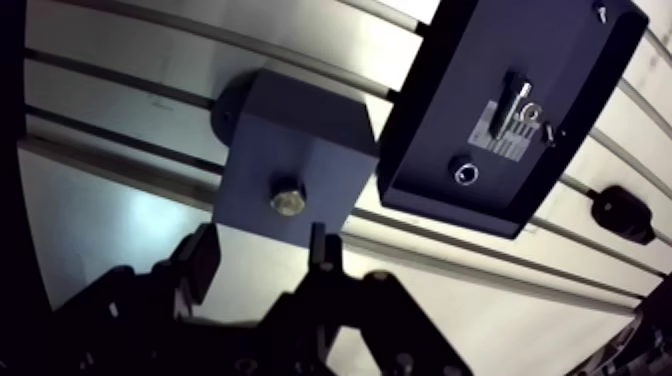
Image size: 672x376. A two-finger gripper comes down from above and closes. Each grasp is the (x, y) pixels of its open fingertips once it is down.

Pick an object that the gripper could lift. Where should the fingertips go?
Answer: [[490, 90], [525, 108]]

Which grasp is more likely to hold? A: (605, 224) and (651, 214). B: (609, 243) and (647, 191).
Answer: B

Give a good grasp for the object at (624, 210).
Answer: [[608, 240], [640, 192]]

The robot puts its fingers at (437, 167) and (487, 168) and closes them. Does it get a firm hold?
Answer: Yes

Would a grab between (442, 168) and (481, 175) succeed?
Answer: Yes

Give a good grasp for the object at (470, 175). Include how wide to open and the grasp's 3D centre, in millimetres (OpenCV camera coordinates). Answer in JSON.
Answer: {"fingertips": [[447, 157], [479, 179]], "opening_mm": 35, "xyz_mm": [97, -22, 270]}

